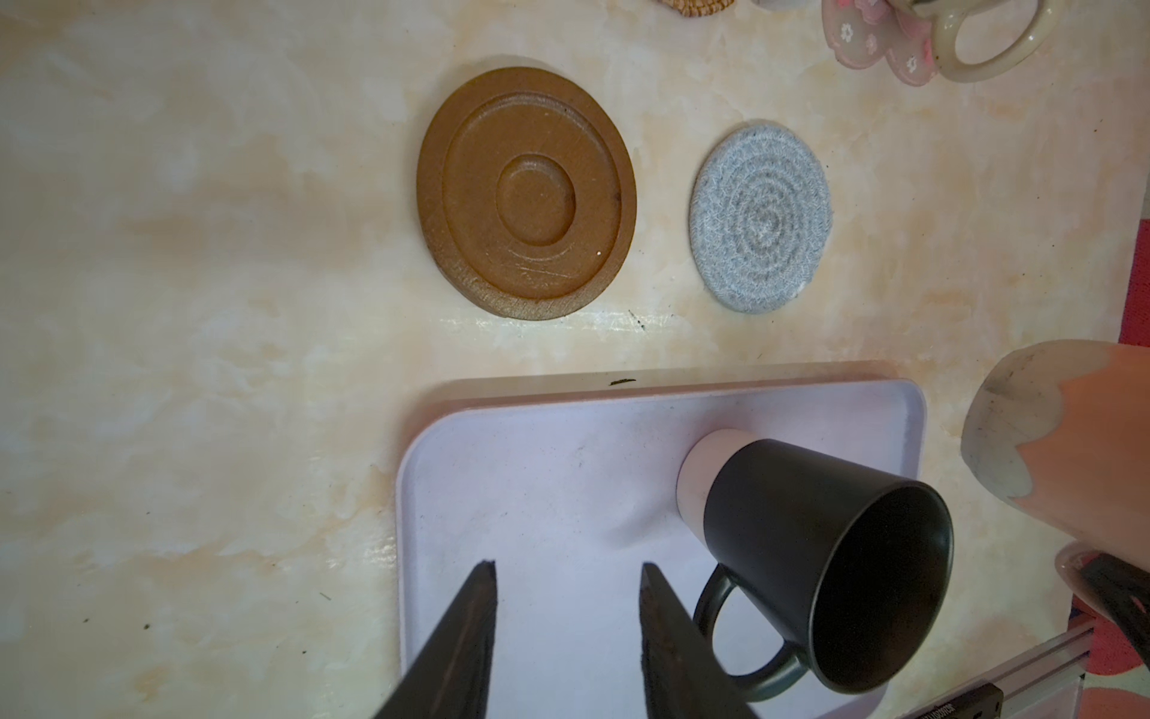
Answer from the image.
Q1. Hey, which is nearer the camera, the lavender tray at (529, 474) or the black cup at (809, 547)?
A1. That would be the black cup.

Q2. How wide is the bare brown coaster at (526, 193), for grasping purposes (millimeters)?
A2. Just about 107 millimeters.

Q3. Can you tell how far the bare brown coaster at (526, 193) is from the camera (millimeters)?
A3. 198 millimeters from the camera.

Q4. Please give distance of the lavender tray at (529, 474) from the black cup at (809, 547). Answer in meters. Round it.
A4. About 0.13 meters.

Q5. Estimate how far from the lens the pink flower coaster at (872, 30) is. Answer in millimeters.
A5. 265 millimeters from the camera.

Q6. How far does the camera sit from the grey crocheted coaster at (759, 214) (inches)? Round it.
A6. The grey crocheted coaster at (759, 214) sits about 10 inches away.

